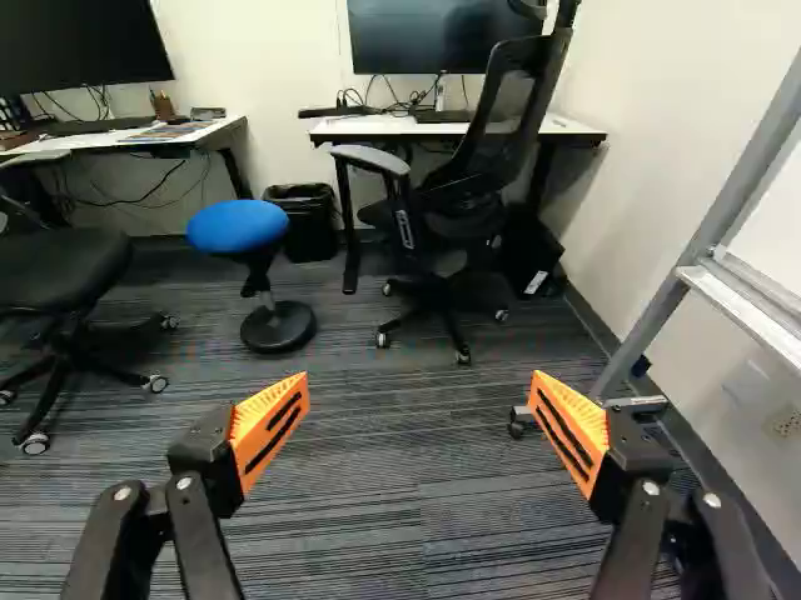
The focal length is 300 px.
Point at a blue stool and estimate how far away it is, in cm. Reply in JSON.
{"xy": [243, 231], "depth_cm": 94.1}
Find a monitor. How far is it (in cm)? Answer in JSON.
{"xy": [118, 30], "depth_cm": 113.3}
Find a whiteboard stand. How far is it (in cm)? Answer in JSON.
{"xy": [702, 259], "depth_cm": 61.6}
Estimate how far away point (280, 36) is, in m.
1.368
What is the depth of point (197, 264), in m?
1.835
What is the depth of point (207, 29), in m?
1.320
